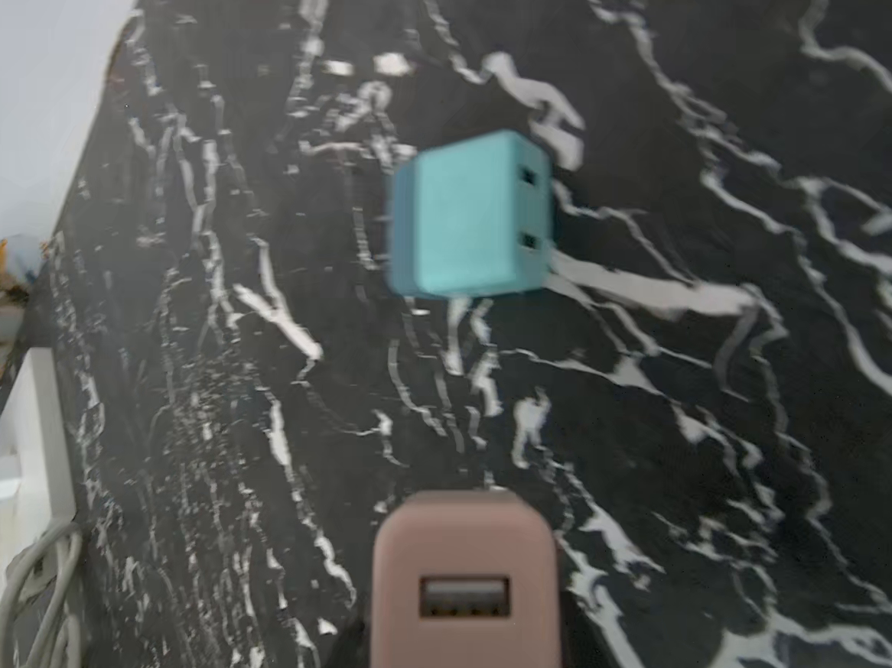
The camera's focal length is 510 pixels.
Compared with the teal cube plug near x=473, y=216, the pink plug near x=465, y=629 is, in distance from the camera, closer.
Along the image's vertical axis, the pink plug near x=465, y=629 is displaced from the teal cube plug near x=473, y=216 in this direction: down.
